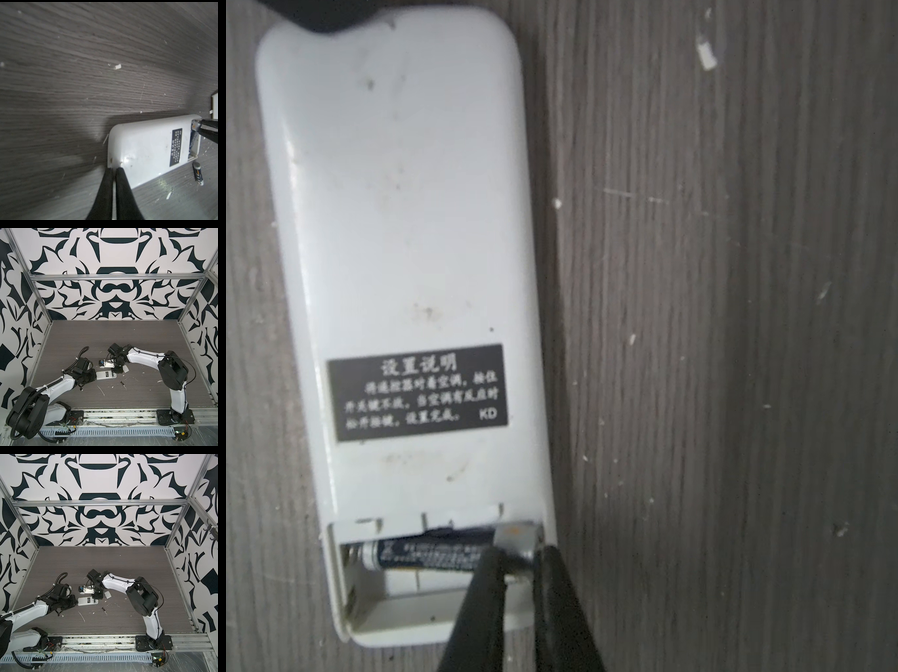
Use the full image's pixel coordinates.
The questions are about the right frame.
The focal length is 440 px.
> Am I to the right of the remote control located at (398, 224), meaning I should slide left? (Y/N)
Y
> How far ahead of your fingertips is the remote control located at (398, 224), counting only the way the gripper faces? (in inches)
1.0
